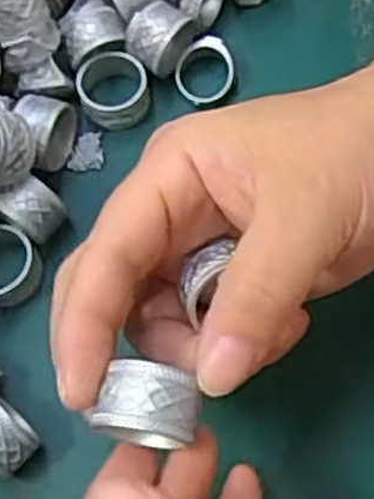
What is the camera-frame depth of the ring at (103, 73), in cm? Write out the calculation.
Opposite edges: (112, 51), (112, 130)
Physical size across the line of sight ≈ 3.2 cm
Size in pixels = 130 − 51 = 79 px
Focal length ≈ 880 px
Distance from the camera = focal length × physical size / size in pixels = 880 × 3.2 / 79 = 35.6 cm
